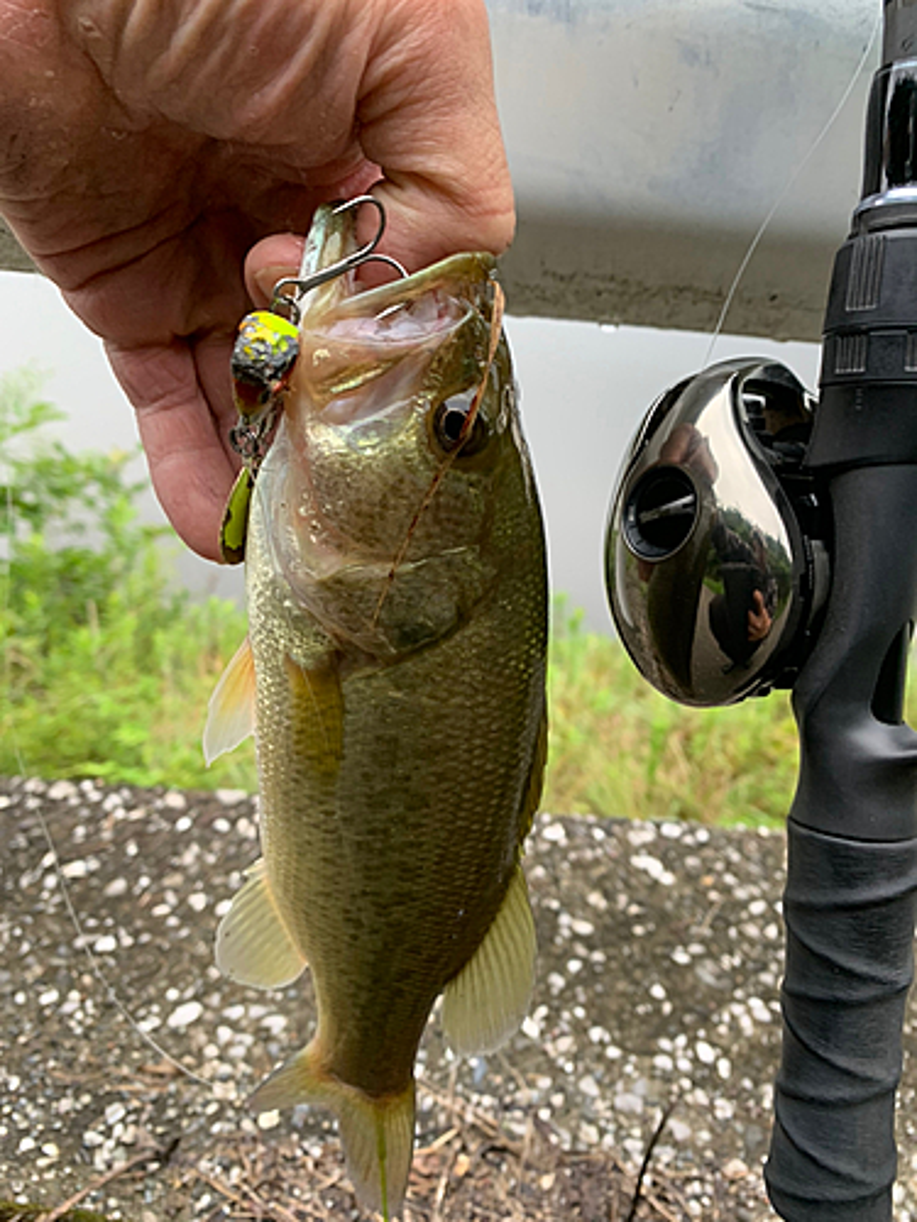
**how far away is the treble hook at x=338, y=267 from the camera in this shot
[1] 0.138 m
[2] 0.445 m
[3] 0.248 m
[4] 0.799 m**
3

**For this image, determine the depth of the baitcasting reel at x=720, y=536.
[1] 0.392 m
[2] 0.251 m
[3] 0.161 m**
2

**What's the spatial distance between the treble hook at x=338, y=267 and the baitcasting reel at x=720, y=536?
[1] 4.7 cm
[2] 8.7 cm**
2

